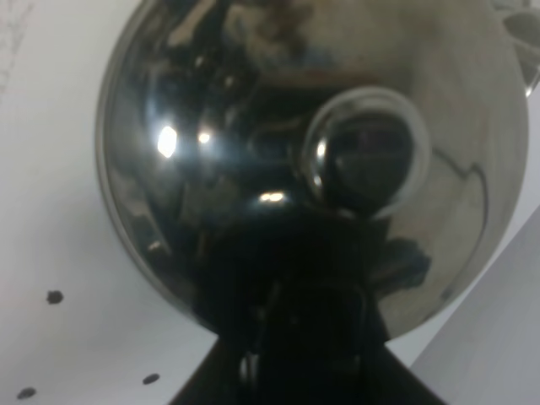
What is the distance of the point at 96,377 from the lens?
10.73 inches

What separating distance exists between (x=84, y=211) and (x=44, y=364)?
91 mm

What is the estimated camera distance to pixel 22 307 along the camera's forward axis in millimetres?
223

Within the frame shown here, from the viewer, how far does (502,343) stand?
1.551 feet

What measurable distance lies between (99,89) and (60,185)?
0.043m

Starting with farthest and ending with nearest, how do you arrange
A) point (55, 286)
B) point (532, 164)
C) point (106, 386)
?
point (532, 164)
point (106, 386)
point (55, 286)

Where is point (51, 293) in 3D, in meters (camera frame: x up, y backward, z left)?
(-0.038, -0.226, 0.096)

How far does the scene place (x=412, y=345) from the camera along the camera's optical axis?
1.440 feet

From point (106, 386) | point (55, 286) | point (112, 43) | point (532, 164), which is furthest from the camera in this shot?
point (532, 164)

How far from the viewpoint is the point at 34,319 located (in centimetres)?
23.0

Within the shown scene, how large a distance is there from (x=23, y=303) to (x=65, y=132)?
0.084m

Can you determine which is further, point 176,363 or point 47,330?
point 176,363

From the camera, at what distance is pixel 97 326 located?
25.1cm

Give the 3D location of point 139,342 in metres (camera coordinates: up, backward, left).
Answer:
(-0.072, -0.271, 0.068)

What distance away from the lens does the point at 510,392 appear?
0.459 m

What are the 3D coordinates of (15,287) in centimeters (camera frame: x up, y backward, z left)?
(-3.4, -21.5, 10.6)

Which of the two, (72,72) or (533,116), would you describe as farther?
(533,116)

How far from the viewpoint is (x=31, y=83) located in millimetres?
171

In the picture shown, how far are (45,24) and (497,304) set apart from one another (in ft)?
1.482

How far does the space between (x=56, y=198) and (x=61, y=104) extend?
0.040 meters

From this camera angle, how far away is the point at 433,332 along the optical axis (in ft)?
1.457

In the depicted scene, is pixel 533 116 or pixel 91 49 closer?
pixel 91 49

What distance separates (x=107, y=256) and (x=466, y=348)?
1.296ft
